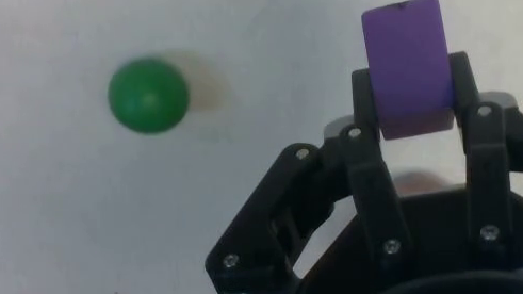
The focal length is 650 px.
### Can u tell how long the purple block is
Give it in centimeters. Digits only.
4.0

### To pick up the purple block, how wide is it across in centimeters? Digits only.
2.4

